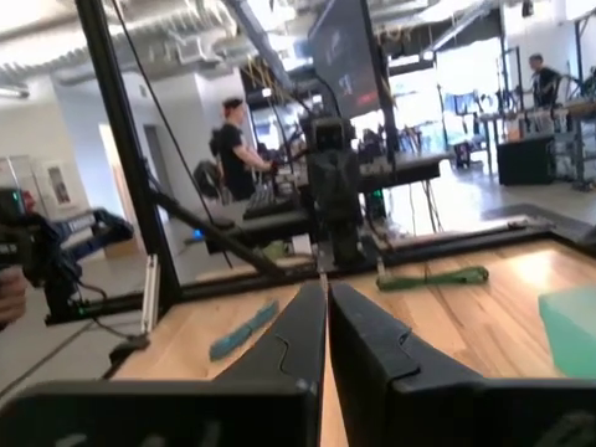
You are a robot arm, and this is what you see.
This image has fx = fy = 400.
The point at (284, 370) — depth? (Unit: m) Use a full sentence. In camera coordinates, the point at (284, 370) has a depth of 0.060 metres.
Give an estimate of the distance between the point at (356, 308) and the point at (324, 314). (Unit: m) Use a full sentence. In the real scene, the point at (356, 308) and the point at (324, 314) are separated by 0.007 metres, point to point.
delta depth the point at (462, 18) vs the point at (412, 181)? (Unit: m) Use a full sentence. Seen from the camera, the point at (462, 18) lies further off than the point at (412, 181) by about 3.678 metres.
